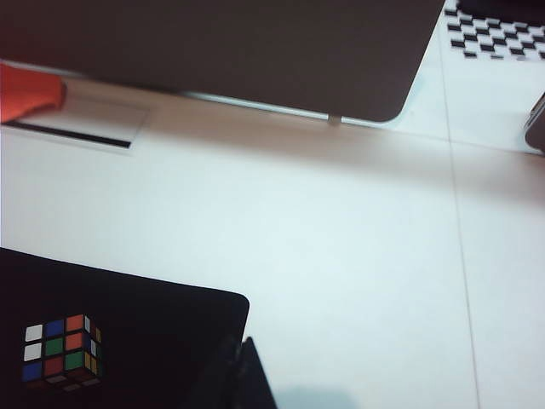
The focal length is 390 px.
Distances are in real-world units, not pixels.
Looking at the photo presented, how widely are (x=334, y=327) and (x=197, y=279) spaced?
0.181 meters

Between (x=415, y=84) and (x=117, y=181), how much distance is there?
22.57 inches

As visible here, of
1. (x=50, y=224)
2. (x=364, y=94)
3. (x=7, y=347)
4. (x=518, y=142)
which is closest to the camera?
(x=7, y=347)

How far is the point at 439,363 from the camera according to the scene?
0.451 meters

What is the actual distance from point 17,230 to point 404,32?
583mm

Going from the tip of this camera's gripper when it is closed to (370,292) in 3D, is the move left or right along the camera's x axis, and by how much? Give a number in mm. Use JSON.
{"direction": "right", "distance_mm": 128}

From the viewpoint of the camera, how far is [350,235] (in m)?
0.549

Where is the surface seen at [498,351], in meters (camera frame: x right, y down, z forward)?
(0.263, 0.176, 0.463)

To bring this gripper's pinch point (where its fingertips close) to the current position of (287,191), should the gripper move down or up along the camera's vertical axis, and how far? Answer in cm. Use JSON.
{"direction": "up", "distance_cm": 5.5}

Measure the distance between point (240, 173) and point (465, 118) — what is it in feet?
1.401

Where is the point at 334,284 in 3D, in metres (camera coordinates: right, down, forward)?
(0.074, 0.105, 0.504)

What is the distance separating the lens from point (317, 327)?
1.538 feet

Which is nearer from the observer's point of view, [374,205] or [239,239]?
[239,239]

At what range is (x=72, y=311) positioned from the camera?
46.3 cm

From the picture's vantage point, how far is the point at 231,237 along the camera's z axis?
536mm

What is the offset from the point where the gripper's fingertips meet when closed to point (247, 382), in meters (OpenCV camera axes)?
(0.003, 0.000, -0.015)

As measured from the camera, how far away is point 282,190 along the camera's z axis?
1.936 ft

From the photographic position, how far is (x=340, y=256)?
0.528 m

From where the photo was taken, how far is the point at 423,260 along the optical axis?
531 mm

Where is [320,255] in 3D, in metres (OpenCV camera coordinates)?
(0.059, 0.071, 0.527)

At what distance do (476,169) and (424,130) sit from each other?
0.361 ft

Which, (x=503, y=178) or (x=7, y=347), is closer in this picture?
(x=7, y=347)

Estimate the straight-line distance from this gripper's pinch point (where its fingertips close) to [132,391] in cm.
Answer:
38.7

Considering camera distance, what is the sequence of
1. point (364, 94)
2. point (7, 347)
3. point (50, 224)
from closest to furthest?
point (7, 347) → point (50, 224) → point (364, 94)

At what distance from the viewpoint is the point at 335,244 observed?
538 mm

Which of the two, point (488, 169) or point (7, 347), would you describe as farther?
point (488, 169)

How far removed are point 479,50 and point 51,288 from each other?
91.2 centimetres
